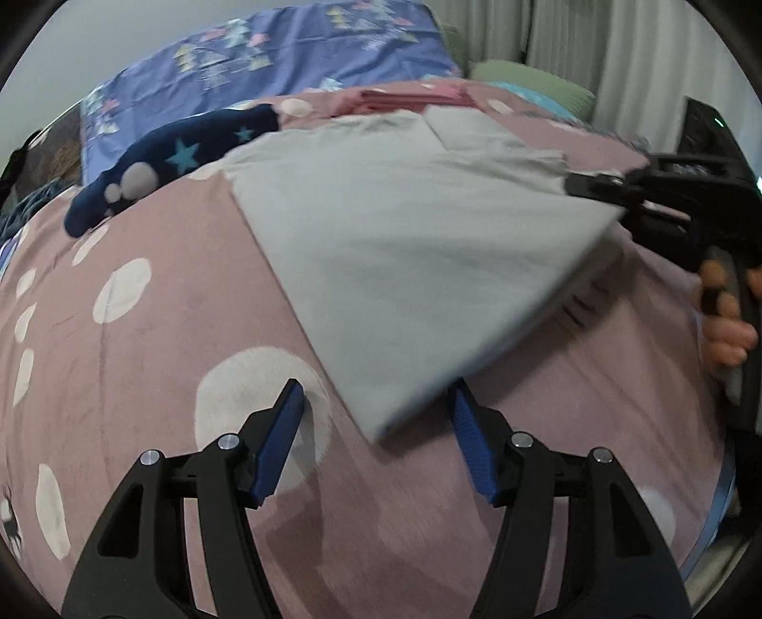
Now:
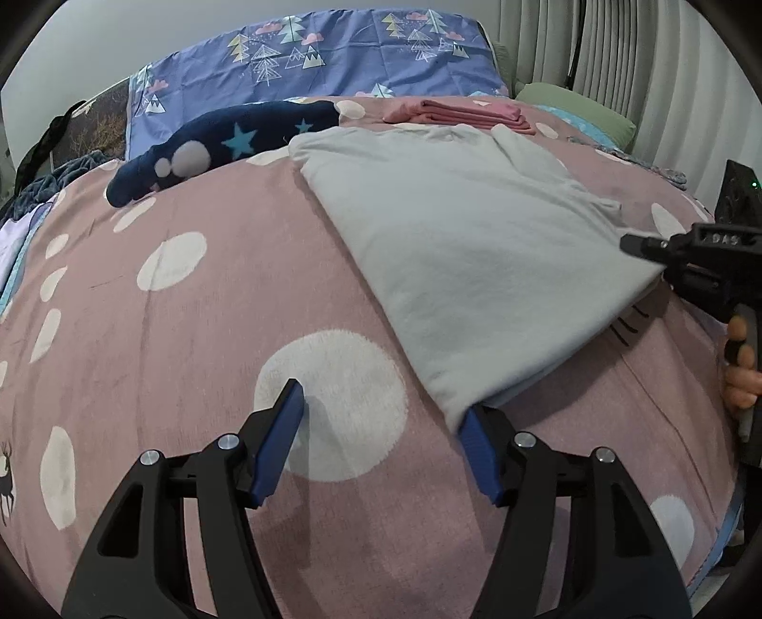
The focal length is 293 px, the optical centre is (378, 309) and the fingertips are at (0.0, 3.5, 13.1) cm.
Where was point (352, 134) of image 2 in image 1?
[283, 139]
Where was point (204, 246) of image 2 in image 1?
[149, 272]
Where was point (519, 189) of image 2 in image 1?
[449, 168]
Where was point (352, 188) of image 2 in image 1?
[279, 198]
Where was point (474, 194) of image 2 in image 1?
[398, 182]
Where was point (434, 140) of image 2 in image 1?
[367, 131]
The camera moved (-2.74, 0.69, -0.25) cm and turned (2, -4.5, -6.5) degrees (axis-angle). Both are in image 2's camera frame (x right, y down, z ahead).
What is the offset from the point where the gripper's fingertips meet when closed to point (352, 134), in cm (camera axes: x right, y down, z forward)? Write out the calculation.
Match in image 1: (283, 139)
Lens distortion: too large to triangulate
Estimated depth ~ 26.3 cm
Right of the camera ~ -2.7 cm
Down from the camera ~ -18.0 cm
From the fingertips = (right, down, depth) - fingertips = (-2.7, -18.0, 26.3) - (0.0, 3.5, 13.1) = (-2.7, -21.5, 13.2) cm
Between the fingers? no
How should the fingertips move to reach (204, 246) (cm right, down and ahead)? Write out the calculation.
Match in image 1: (149, 272)
Lens distortion: too large to triangulate
Estimated depth ~ 19.1 cm
Right of the camera ~ -13.3 cm
Down from the camera ~ -4.8 cm
From the fingertips = (right, down, depth) - fingertips = (-13.3, -4.8, 19.1) - (0.0, 3.5, 13.1) = (-13.3, -8.3, 6.0) cm
Between the fingers? no
